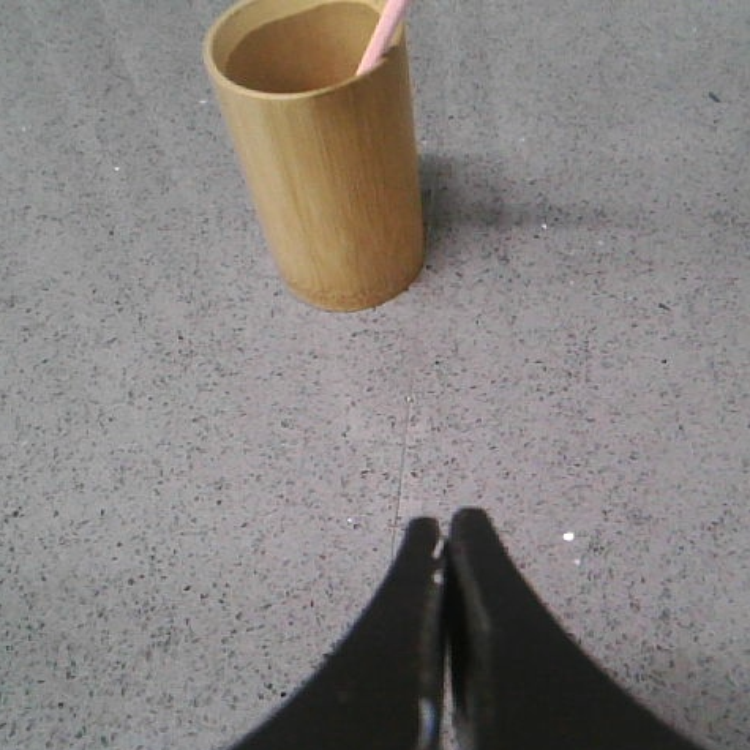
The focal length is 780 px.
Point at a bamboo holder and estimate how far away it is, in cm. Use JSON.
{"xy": [319, 133], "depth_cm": 30.4}
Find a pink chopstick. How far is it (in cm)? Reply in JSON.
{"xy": [379, 46], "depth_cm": 29.6}
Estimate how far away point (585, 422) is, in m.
0.351
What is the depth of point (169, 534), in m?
0.329
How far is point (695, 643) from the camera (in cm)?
29.3
